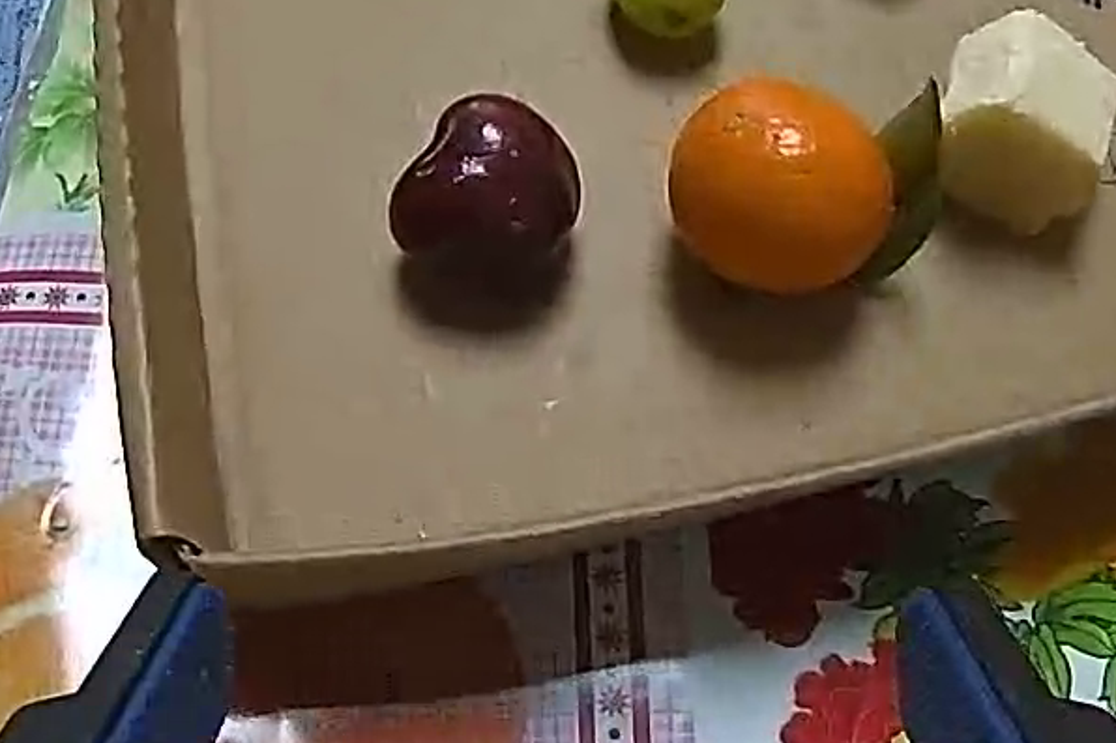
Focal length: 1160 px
I'm trying to figure out the layout here. Is the tangerine at [781, 176] on the left or the right of the cardboard box at [323, 438] in the photo?
right
Is the width of the tangerine at [781, 176] shorter than 0.073 m?
yep
The cardboard box at [323, 438] remains still. In the picture, must the tangerine at [781, 176] travel down or up to get to it?
down
